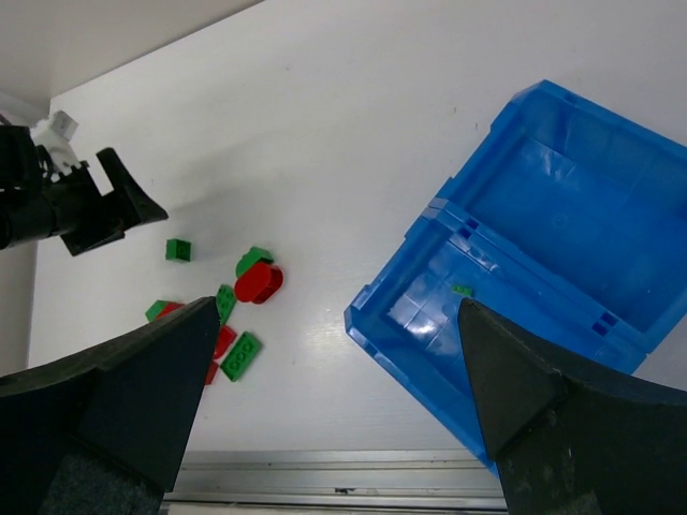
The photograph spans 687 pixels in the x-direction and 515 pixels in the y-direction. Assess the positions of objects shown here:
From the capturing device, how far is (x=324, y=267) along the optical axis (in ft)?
1.840

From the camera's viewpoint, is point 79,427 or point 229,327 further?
point 229,327

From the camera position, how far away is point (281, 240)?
0.593 m

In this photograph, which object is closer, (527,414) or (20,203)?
(527,414)

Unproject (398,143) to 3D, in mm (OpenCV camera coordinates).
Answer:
(60, -146, 553)

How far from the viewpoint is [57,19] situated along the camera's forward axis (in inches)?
27.39

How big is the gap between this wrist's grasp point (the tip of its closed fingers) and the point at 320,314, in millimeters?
407

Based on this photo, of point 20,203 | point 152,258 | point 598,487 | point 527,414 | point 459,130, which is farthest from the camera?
point 152,258

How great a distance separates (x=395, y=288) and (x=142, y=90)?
2.040 feet

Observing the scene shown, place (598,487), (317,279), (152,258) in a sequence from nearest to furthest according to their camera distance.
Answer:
(598,487) < (317,279) < (152,258)

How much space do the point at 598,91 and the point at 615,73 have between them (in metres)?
0.026

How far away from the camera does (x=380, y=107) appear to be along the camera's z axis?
22.55 inches

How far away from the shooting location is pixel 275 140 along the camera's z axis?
2.071 ft

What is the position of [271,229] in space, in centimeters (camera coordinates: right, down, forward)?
(-11.7, -3.6, 60.4)

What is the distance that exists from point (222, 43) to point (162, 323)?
73.1 centimetres

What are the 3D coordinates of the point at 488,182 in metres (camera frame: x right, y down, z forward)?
(0.159, -0.084, 0.493)

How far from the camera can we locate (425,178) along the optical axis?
1.737ft

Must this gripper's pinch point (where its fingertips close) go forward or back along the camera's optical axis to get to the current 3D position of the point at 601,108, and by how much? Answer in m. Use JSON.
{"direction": "forward", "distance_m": 0.212}

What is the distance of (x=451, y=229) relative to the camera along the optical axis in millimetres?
393

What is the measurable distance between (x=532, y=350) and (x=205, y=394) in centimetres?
58.9

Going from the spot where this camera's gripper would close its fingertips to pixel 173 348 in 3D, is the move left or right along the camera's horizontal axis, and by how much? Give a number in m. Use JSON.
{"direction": "left", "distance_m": 0.043}

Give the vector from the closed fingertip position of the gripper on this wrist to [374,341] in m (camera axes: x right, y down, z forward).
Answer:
(0.026, 0.066, 0.261)

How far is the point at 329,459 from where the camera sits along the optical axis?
0.515m

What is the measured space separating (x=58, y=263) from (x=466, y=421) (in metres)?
0.770

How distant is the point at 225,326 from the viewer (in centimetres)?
60.1

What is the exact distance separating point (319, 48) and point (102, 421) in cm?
64.8

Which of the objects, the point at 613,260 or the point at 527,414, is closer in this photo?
the point at 527,414
